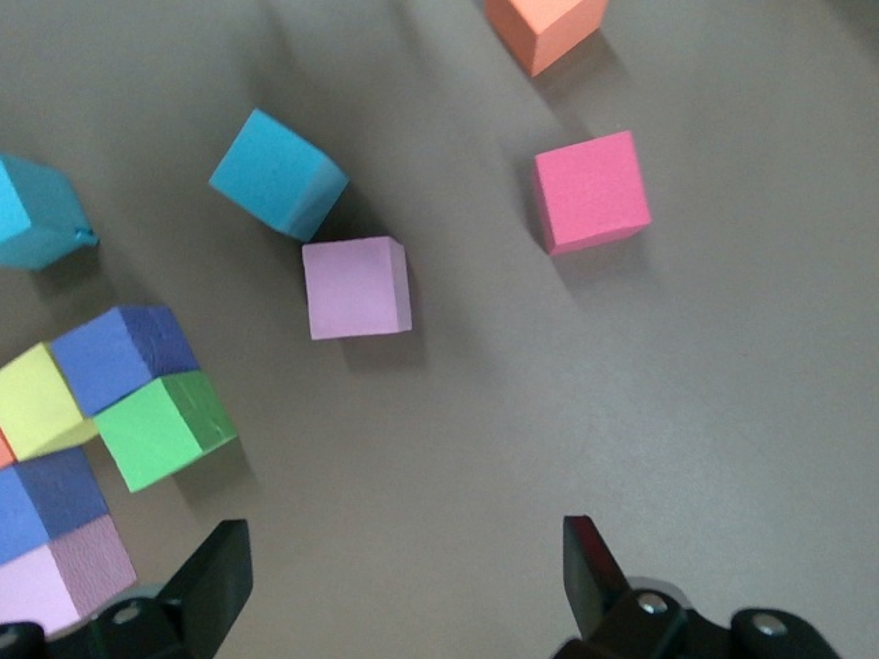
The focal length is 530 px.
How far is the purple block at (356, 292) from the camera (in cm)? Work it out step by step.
True size ≈ 6.1 cm
Edge pixels: (352, 241), (361, 334)
Size in pixels = √((361 − 352)² + (334 − 241)²) = 93 px
Depth = focal length × true size ÷ size in pixels = 530 × 6.1 ÷ 93 = 34.8 cm
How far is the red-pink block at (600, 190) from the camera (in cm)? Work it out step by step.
True size ≈ 6.4 cm
Edge pixels: (539, 204), (642, 181)
Size in pixels = √((642 − 539)² + (204 − 181)²) = 106 px
Depth = focal length × true size ÷ size in pixels = 530 × 6.4 ÷ 106 = 32.0 cm
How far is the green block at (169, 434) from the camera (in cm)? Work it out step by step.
True size ≈ 6.2 cm
Edge pixels: (144, 387), (186, 466)
Size in pixels = √((186 − 144)² + (466 − 387)²) = 89 px
Depth = focal length × true size ÷ size in pixels = 530 × 6.2 ÷ 89 = 36.9 cm
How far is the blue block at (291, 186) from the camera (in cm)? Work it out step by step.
True size ≈ 7.9 cm
Edge pixels: (231, 146), (328, 210)
Size in pixels = √((328 − 231)² + (210 − 146)²) = 116 px
Depth = focal length × true size ÷ size in pixels = 530 × 7.9 ÷ 116 = 36.1 cm
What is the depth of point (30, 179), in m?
0.393
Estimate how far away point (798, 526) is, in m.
0.378
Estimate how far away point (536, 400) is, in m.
0.396
